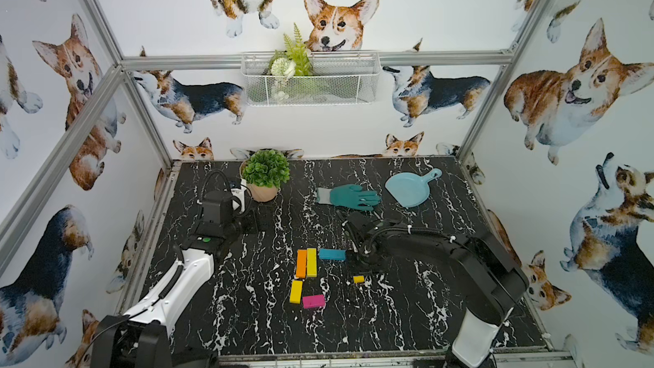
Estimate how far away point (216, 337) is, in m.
0.82
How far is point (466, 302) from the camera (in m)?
0.52
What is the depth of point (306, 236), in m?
1.02
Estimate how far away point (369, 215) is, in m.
1.07
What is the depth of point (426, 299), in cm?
88.4
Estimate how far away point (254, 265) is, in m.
0.95
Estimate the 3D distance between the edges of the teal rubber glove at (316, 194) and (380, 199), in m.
0.23
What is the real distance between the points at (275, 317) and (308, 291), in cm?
11.8
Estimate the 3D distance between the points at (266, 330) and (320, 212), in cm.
42.2
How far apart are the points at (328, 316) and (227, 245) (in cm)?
38.7
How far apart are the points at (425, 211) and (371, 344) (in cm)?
49.1
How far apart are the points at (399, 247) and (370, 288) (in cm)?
31.9
